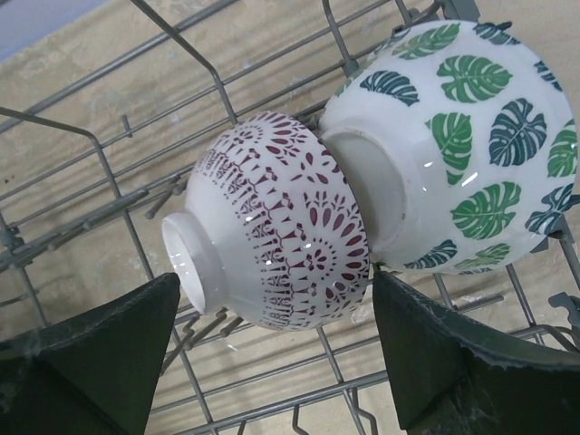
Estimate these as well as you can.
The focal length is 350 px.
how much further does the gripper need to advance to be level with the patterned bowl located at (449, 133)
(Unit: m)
The patterned bowl located at (449, 133) is 0.018 meters ahead.
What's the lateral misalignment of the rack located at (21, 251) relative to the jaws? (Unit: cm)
21.3 centimeters to the left, roughly.
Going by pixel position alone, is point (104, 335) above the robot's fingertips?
No.
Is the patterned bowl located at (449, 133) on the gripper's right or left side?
I'm going with right.
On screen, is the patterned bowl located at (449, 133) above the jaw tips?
Yes.
